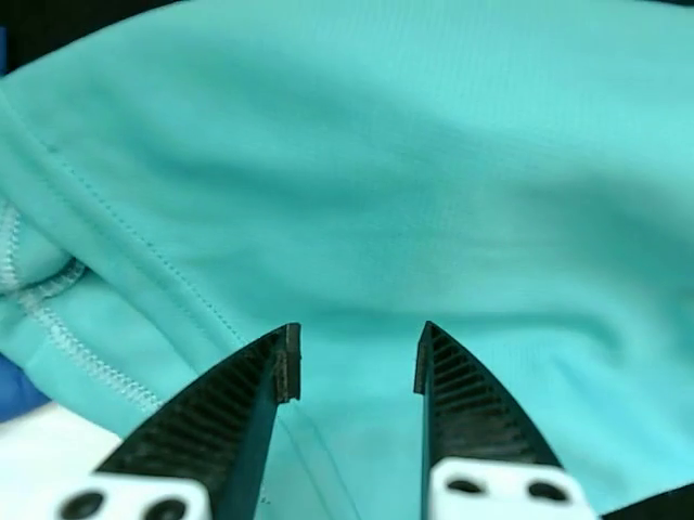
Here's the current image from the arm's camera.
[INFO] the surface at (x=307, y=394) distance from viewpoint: 7 inches
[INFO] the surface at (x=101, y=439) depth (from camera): 7 inches
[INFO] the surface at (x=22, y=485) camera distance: 7 inches
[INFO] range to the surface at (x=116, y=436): 7 inches
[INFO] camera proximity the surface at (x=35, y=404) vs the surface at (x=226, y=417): the surface at (x=226, y=417)
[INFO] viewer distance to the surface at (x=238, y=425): 4 inches
